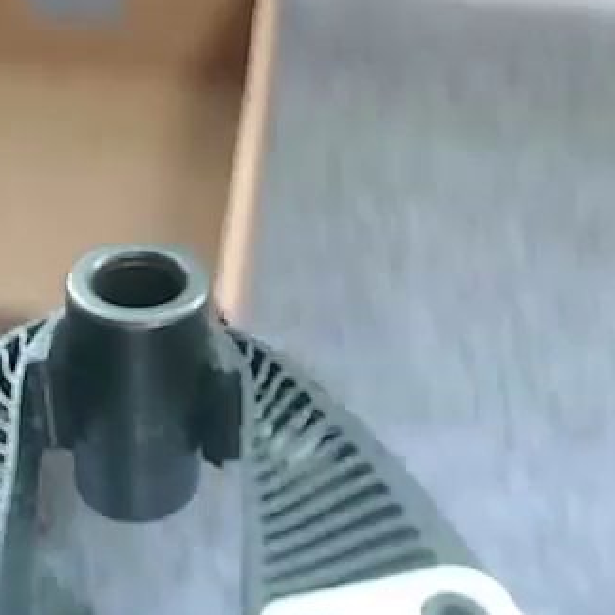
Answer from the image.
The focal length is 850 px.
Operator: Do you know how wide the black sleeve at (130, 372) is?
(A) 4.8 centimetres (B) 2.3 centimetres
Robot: (B)
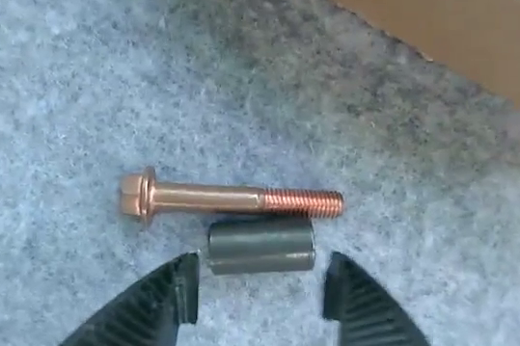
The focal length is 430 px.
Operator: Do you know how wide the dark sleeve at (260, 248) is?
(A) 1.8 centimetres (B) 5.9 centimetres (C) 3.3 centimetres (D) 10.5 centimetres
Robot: (A)
